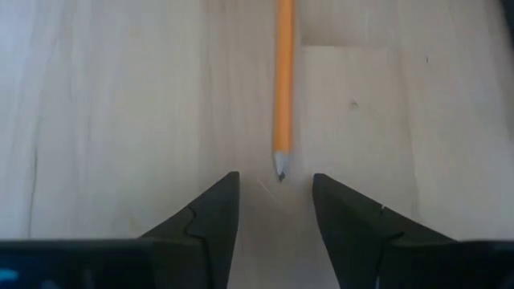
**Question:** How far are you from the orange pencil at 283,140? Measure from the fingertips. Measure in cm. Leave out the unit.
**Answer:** 2.0

